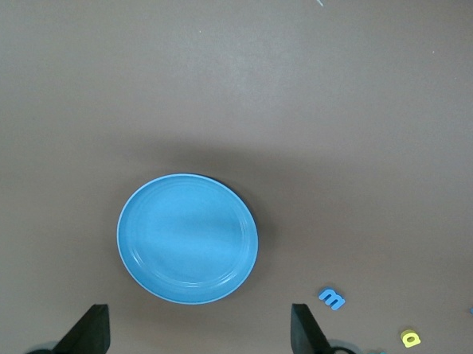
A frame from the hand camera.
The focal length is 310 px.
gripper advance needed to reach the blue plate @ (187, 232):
28.0 cm.
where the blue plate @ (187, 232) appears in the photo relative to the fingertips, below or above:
Above.
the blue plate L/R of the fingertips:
Left.
